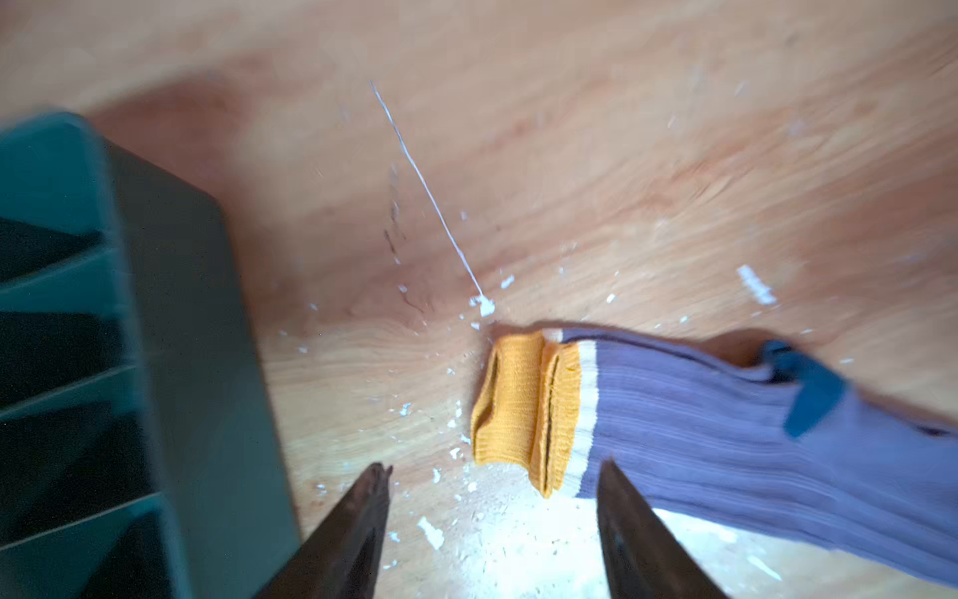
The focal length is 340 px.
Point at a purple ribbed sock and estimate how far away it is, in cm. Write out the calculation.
Pixel: (853, 487)
Edges: (743, 528), (778, 382)
Apparent span = √((778 − 743)² + (528 − 382)²) = 150 px
True span ≈ 8.1 cm
Depth = focal length × true span ÷ apparent span = 340 × 8.1 ÷ 150 = 18.4 cm
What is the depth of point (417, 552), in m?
0.215
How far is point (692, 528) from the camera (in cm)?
20.5
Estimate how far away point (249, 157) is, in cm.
24.9
